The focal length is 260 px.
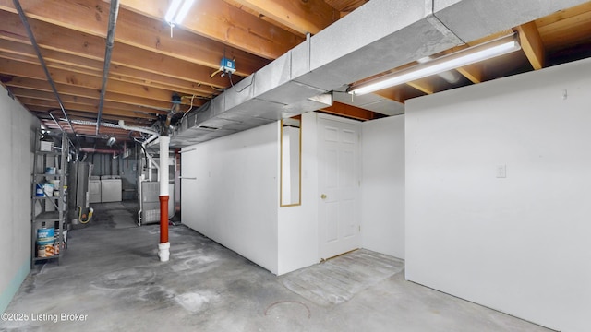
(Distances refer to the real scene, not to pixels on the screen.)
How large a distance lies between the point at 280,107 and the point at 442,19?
184 centimetres

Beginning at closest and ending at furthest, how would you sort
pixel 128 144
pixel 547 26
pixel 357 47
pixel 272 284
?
1. pixel 357 47
2. pixel 547 26
3. pixel 272 284
4. pixel 128 144

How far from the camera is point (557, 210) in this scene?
2.31 meters

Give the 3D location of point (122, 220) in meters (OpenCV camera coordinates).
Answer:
(-4.99, 1.58, 7.48)

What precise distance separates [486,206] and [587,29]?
65.9 inches

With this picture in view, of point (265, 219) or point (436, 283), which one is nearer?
point (436, 283)

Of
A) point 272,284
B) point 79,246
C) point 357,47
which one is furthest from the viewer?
point 79,246

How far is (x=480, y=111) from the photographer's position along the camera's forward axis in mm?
2771

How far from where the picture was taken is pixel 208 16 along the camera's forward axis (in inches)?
70.6

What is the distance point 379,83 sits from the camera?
8.28ft

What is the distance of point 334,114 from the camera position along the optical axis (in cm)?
427

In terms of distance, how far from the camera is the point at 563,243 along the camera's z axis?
228 cm

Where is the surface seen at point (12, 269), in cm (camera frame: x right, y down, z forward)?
(-313, 115, 288)

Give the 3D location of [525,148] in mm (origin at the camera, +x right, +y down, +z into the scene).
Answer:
(2199, -172, 2480)

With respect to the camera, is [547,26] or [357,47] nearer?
[357,47]

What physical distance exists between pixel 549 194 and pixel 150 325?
385 cm

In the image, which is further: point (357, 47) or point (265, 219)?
point (265, 219)

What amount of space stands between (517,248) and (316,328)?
208 centimetres

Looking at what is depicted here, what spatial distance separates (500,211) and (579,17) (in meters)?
1.71

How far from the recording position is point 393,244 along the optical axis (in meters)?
4.27

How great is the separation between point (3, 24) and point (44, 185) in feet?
10.1

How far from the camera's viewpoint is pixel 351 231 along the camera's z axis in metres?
4.56

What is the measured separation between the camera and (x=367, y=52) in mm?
1515
